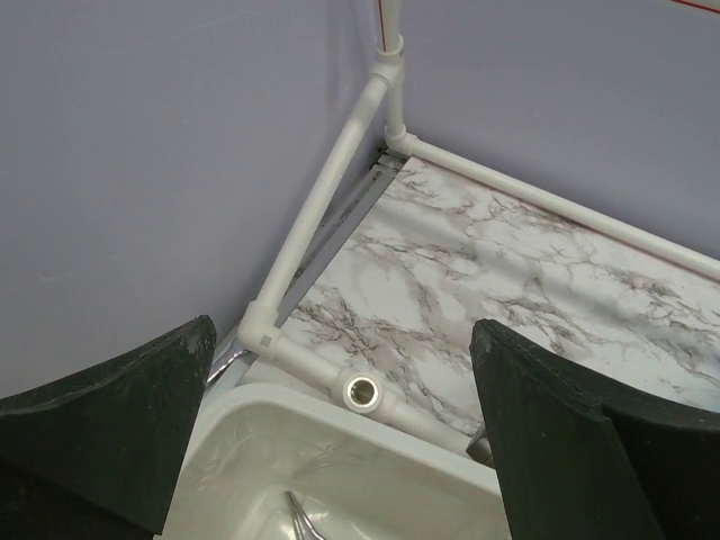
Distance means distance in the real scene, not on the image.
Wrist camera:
Can you estimate how far point (14, 308) is from point (280, 368)? -> 26.0 centimeters
Find the distance between point (86, 290) and point (504, 518). -> 31.5 centimeters
What distance is point (14, 308) from the camera at? -> 25.6 centimeters
distance from camera to point (86, 290)? -> 30.0 centimeters
How far do you reckon point (106, 258) is from point (56, 230)? -> 4.9 centimeters
Which one is deeper in the image, point (343, 206) or point (280, 368)? -> point (343, 206)
Find the depth of point (504, 518). -> 27.7 centimeters
So how far away from us is point (56, 230) in this picture? -> 25.8 centimeters
